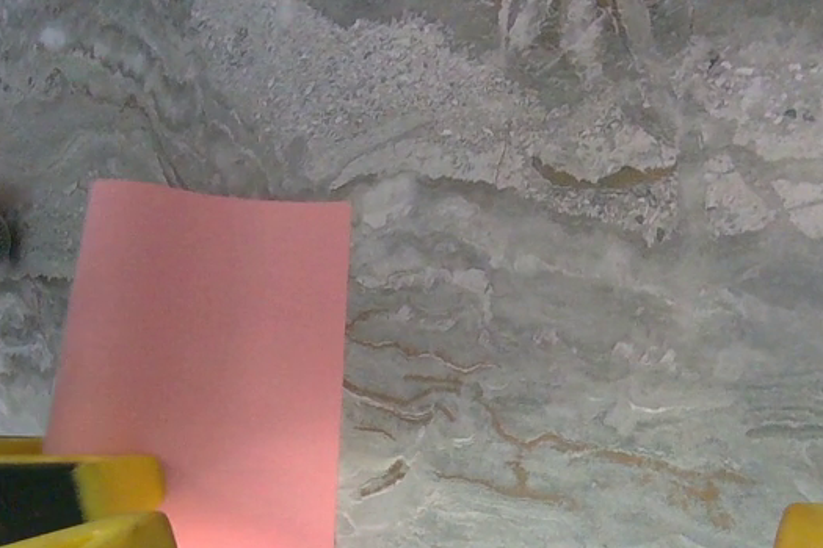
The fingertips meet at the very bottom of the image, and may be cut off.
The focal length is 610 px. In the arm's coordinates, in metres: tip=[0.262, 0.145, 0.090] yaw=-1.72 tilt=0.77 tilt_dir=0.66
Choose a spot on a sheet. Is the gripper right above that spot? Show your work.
Sheet: pixel (220, 403)
Going straight down, the gripper lands at: (647, 457)
Error right in the image ≈ -0.164 m
Error up in the image ≈ 0.009 m
Image right, in the arm's axes = (cos(yaw), sin(yaw)) = (cos(-1.72), sin(-1.72)) = (-0.149, -0.989)
Image up, in the arm's axes = (-sin(yaw), cos(yaw)) = (0.989, -0.149)
Move = error right · image right + error up · image up = -0.164 · (-0.149, -0.989) + 0.009 · (0.989, -0.149) = (0.033, 0.161) m
New position = tip + move = (0.262, 0.145) + (0.033, 0.161) = (0.295, 0.306) m
Length of the move = √(0.033² + 0.161²) = 0.164 m
Lined up (within 0.02 m)? 0.164 ≥ 0.02, so no
